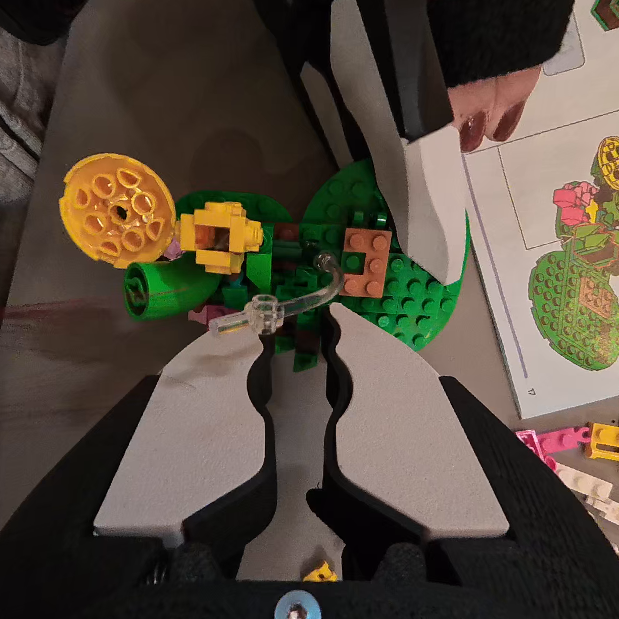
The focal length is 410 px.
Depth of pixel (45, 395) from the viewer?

around 174 millimeters

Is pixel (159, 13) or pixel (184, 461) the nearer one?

pixel (184, 461)

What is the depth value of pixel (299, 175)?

around 180 millimeters

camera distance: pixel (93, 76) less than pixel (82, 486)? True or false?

false

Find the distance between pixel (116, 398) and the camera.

around 174 millimeters

